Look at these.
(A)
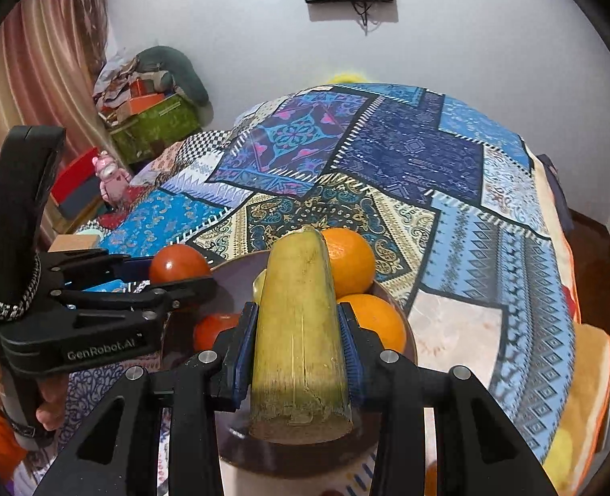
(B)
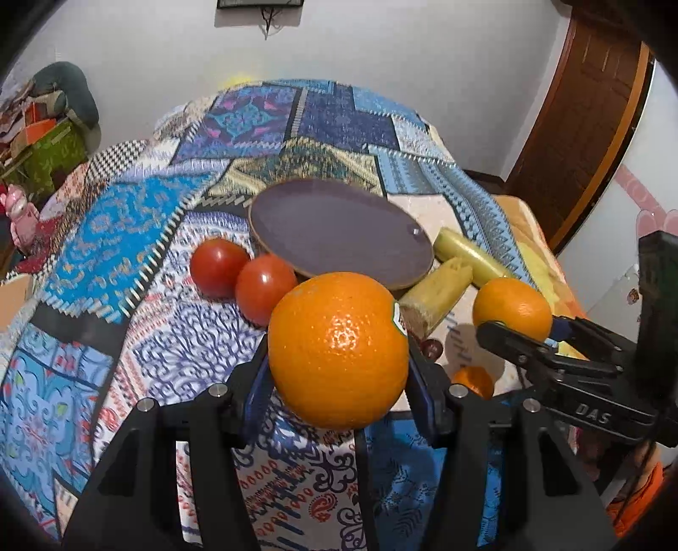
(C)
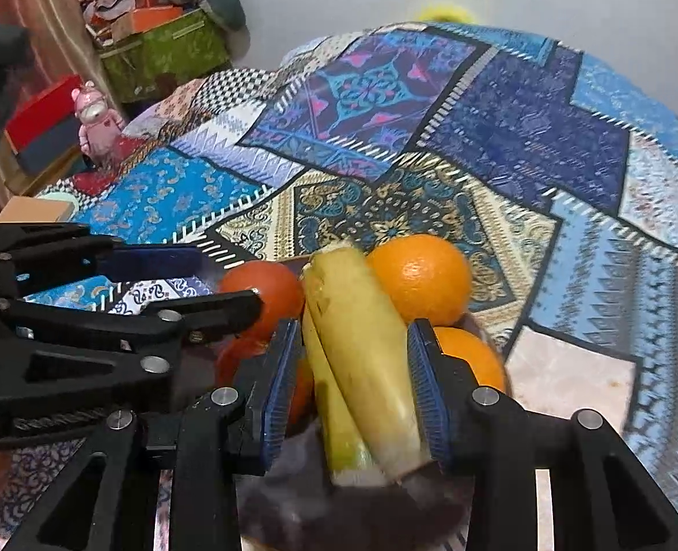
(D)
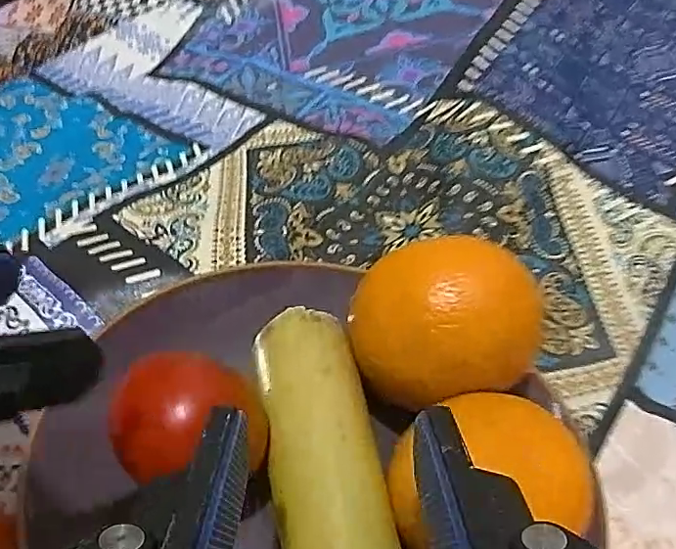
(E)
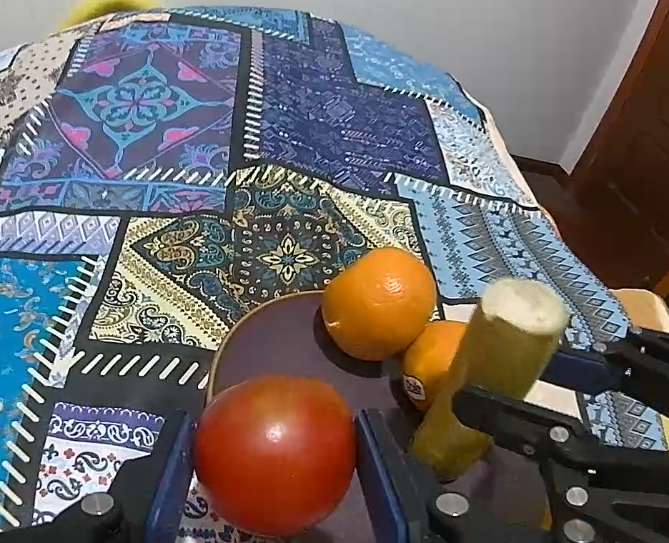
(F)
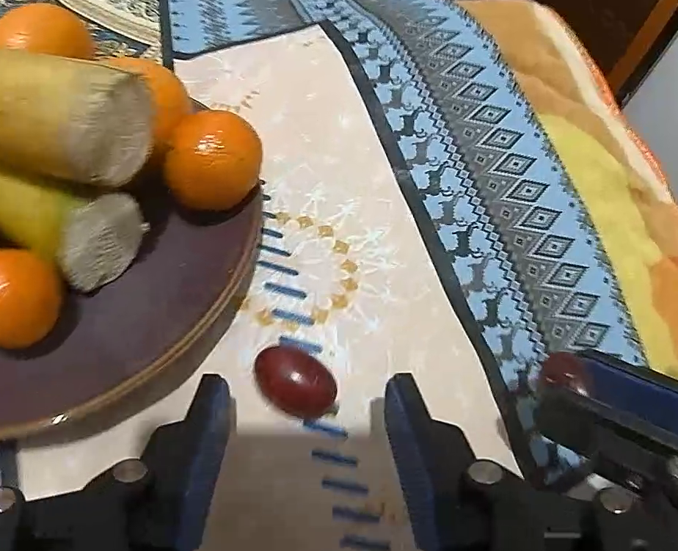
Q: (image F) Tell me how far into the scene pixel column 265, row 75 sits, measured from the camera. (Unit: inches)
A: 8.4
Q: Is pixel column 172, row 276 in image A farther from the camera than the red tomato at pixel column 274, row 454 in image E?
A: Yes
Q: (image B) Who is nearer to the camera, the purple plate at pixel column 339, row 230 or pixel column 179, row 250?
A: pixel column 179, row 250
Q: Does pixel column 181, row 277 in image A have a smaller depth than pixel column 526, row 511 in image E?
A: Yes
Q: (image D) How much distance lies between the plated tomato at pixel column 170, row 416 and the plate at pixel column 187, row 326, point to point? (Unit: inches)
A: 2.4
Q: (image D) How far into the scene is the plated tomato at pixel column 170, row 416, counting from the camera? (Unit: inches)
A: 6.5
